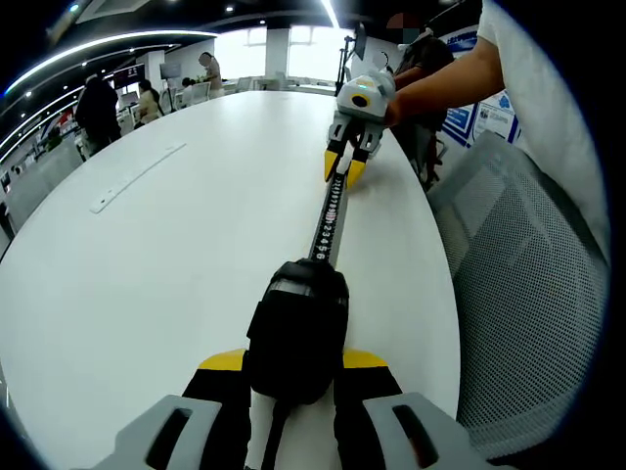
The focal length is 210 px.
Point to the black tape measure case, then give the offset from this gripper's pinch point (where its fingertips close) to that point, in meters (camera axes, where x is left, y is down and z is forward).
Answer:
[297,327], offset (0.006, -0.022, -0.025)

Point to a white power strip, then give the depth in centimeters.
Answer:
(133, 176), 33.9 centimeters

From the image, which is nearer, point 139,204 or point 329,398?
point 329,398

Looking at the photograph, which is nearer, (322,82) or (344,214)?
(344,214)

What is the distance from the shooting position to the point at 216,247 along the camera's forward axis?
0.719 feet

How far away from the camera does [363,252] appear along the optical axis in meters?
0.23

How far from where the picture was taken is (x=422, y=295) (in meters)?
0.19

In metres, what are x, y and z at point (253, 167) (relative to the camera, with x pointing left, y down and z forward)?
(0.087, -0.144, 0.343)

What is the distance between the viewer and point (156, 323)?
153mm

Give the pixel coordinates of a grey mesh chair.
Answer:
(529, 294)

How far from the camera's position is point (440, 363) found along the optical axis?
142 millimetres

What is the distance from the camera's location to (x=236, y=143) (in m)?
0.43

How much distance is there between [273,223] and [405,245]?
0.17 meters

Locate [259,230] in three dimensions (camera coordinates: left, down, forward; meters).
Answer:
(0.050, -0.021, 0.240)

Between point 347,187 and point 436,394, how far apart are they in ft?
0.98

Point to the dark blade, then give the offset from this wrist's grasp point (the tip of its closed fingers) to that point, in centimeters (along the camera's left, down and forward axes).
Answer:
(328, 218), offset (-2.8, -9.6, 14.1)

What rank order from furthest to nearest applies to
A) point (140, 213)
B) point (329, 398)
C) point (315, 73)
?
point (315, 73), point (140, 213), point (329, 398)

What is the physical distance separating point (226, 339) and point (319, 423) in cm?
10.3

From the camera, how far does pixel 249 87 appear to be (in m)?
2.95

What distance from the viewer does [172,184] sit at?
0.31 meters

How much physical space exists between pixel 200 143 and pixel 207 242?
379 mm
